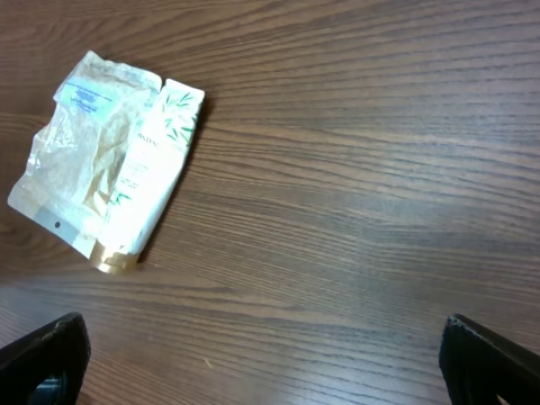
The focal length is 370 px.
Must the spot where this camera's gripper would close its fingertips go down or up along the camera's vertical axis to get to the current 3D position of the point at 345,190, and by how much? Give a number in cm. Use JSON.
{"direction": "up", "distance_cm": 4.5}

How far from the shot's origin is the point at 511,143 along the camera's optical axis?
0.27 meters

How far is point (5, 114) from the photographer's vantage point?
0.52 meters

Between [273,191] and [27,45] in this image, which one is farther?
[27,45]

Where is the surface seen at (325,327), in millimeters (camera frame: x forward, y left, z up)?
(329, -50, -113)

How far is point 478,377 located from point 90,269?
46.1 centimetres

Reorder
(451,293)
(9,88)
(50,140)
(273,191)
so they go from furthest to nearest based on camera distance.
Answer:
(9,88)
(50,140)
(273,191)
(451,293)

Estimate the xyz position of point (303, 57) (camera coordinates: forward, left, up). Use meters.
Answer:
(0.338, -0.031, 0.134)

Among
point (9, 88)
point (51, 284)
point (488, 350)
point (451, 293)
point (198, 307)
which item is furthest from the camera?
point (9, 88)

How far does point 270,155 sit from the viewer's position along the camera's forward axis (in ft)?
1.15

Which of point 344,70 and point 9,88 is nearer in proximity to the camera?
point 344,70

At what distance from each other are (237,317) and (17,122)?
16.91 inches

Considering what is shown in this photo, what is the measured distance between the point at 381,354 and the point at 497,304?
0.10m

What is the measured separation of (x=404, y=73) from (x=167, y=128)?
0.750ft

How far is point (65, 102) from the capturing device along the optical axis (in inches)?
16.37

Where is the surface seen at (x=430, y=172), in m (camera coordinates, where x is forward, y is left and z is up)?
(0.294, -0.129, 0.024)

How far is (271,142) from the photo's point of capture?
0.35 metres

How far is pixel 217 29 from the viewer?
37.6 centimetres

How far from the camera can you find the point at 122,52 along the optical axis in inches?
16.95

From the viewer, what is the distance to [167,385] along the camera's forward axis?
0.40 m

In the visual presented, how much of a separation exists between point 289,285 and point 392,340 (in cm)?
9.9

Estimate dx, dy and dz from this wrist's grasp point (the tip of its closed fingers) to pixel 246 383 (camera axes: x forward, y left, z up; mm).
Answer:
(266, 21, -145)

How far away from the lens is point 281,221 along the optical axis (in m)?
0.35

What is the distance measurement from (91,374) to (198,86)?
1.231ft

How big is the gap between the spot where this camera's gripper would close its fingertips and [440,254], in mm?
240

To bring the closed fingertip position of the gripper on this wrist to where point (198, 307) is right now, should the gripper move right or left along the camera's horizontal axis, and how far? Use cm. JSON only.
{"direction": "left", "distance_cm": 7.3}

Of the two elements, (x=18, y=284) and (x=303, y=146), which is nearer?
(x=303, y=146)
